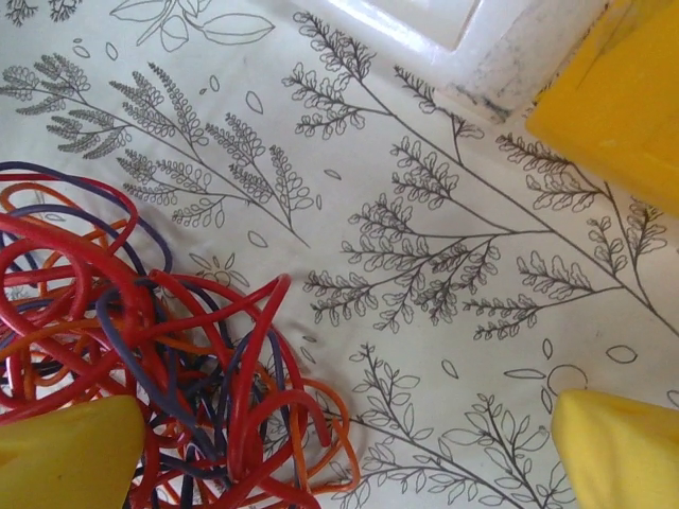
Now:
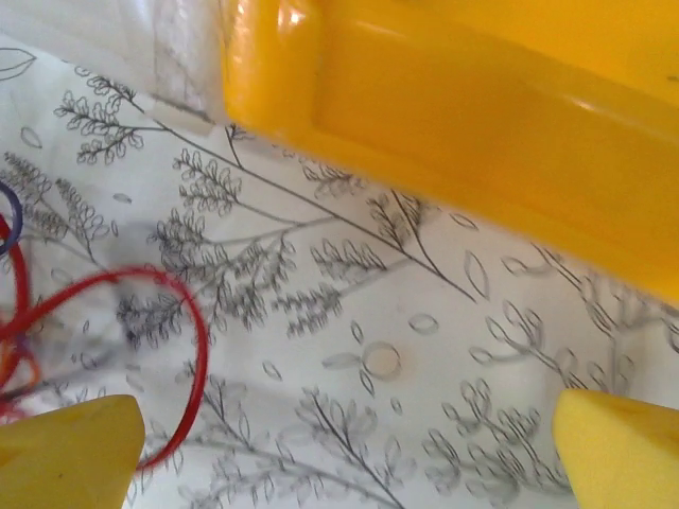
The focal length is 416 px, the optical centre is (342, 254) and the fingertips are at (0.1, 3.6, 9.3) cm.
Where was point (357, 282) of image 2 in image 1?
[558, 300]
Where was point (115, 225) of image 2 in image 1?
[320, 199]
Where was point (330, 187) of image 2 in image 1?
[551, 200]
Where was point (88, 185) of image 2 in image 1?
[301, 156]
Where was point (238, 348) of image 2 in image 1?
[420, 341]
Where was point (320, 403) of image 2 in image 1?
[493, 412]
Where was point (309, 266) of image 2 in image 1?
[511, 275]
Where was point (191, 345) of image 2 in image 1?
[372, 328]
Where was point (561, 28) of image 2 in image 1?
out of view
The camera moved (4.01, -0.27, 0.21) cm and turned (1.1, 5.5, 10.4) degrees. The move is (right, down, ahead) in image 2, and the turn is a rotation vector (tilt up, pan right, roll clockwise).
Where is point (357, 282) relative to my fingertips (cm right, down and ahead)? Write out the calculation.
Match in image 1: (558, 300)
Lens distortion: small
Corrected for the turn = (558, 300) rotated by (-1.1, -5.5, -10.4) degrees = (515, 271)
Parallax in x = 515 − 357 = 158 px
Pixels from centre = 515 − 342 = 173 px
Depth = (focal length × move right − pixels from centre × move ahead) ÷ parallax = (416 × 4.01 − 173 × 0.21) ÷ 158 = (1668.16 − 36.33) ÷ 158 = 1631.83 ÷ 158 = 10.3 cm
Right of the camera = (x − centre x) × depth ÷ focal length = (357 − 342) × 10.3 ÷ 416 = 0.4 cm
Down from the camera = (y − centre y) × depth ÷ focal length = (282 − 254) × 10.3 ÷ 416 = 0.7 cm
Offset = (right, down, depth) − fingertips = (0.4, 0.7, 10.3) − (0.1, 3.6, 9.3) = (0.3, -2.9, 1.0) cm
Between the fingers? no
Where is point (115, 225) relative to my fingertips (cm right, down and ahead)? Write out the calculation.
Match in image 1: (320, 199)
Lens distortion: small
Corrected for the turn = (320, 199) rotated by (-1.1, -5.5, -10.4) degrees = (271, 215)
Parallax in x = 271 − 115 = 156 px
Pixels from centre = 271 − 342 = -71 px
Depth = (focal length × move right − pixels from centre × move ahead) ÷ parallax = (416 × 4.01 − (-71) × 0.21) ÷ 156 = (1668.16 − (-14.91)) ÷ 156 = 1683.07 ÷ 156 = 10.8 cm
Right of the camera = (x − centre x) × depth ÷ focal length = (115 − 342) × 10.8 ÷ 416 = -5.9 cm
Down from the camera = (y − centre y) × depth ÷ focal length = (225 − 254) × 10.8 ÷ 416 = -0.8 cm
Offset = (right, down, depth) − fingertips = (-5.9, -0.8, 10.8) − (0.1, 3.6, 9.3) = (-6.0, -4.4, 1.5) cm
Between the fingers? no
